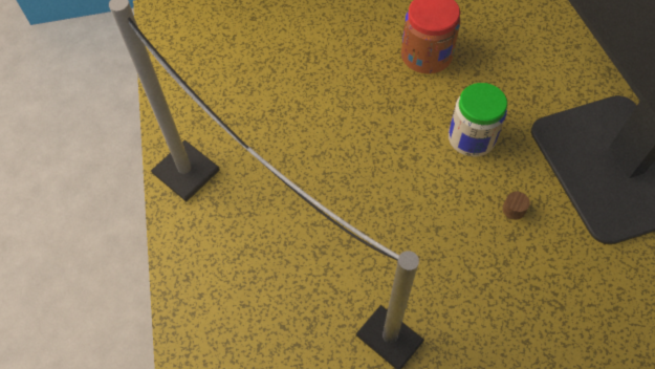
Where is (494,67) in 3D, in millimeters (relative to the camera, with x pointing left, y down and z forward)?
(-271, -191, 1112)

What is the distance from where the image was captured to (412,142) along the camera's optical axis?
3.434 ft

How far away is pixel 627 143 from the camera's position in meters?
0.98

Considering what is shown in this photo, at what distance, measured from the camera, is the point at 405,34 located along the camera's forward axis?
41.97 inches

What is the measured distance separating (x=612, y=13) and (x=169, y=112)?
1.963ft

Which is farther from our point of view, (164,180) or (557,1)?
(557,1)

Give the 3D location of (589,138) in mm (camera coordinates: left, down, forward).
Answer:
(-392, -69, 1033)

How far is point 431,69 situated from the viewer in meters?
1.09

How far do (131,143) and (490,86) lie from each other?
1239mm

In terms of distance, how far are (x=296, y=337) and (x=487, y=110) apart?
41.1 centimetres

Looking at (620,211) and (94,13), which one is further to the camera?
(94,13)

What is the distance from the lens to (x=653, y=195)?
98.7 cm

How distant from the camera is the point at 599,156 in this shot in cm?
101.8

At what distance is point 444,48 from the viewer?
1.05 meters

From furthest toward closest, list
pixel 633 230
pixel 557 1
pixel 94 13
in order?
pixel 94 13 → pixel 557 1 → pixel 633 230

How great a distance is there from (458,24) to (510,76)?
0.13 meters

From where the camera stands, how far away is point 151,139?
3.463ft
